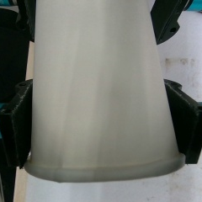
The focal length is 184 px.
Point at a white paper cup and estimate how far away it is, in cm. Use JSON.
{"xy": [101, 84], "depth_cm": 7.2}
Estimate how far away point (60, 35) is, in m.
0.078
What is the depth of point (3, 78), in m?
0.342
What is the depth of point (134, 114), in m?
0.072
